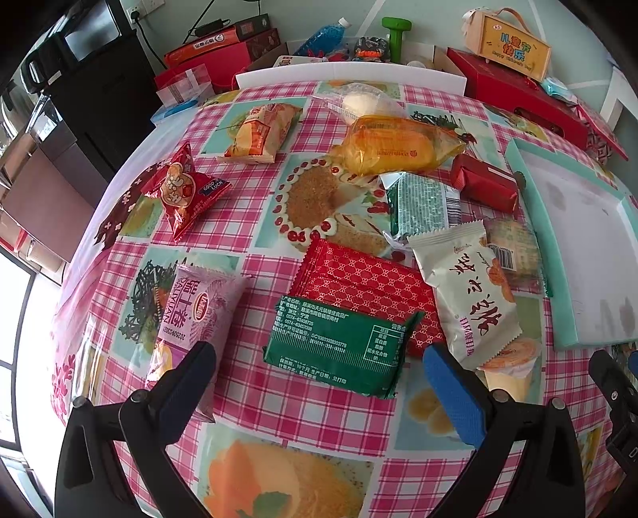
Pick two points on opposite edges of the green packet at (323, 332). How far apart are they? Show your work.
True span ≈ 7.1 cm
Edges: (275, 319), (404, 356)
Span in pixels = √((404 - 275)² + (356 - 319)²) = 134 px
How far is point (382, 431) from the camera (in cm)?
12.2
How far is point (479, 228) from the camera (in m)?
0.142
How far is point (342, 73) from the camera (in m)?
0.297
